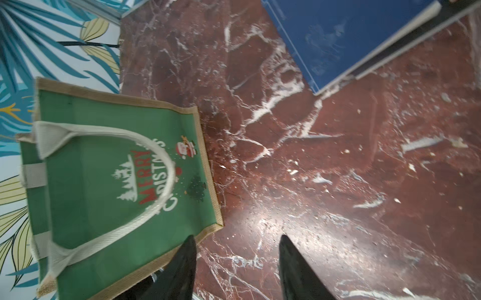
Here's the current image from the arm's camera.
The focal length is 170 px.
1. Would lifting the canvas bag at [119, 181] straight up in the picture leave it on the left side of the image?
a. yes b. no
a
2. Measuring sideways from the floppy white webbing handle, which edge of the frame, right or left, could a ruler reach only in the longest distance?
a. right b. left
a
